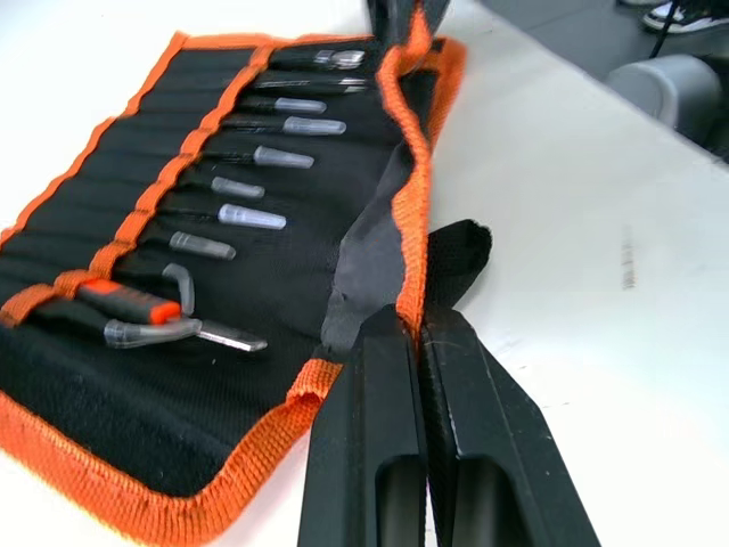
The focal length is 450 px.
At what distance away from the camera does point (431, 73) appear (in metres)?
0.189

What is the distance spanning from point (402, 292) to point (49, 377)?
10.2 cm

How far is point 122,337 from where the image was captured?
0.410 ft

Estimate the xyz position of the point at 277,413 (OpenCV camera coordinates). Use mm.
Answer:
(-20, 33, 106)

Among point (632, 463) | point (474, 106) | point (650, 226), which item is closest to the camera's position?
point (632, 463)

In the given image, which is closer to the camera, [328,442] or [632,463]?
[328,442]

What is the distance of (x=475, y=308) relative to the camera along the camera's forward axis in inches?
5.10

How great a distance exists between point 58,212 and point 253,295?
0.350ft

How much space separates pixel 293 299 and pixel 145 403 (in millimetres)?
47

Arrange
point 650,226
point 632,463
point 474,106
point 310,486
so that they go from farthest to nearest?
point 474,106 > point 650,226 > point 632,463 > point 310,486

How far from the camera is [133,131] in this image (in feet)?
0.677

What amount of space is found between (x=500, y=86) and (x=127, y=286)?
0.159 m

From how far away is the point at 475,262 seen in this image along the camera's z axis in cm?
13.2

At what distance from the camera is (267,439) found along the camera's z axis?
4.09 inches

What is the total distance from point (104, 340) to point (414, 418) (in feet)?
0.346

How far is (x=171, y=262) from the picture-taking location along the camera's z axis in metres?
0.146

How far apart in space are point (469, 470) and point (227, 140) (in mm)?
167

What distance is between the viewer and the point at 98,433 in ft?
0.370

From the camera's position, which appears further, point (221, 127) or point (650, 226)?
point (221, 127)

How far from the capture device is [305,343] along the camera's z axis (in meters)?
0.122

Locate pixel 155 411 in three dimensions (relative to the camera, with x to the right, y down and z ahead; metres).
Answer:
(-0.053, 0.036, 0.114)

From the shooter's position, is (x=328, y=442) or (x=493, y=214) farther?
(x=493, y=214)

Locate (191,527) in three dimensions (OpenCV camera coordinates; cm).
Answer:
(-3.7, 5.6, 9.7)
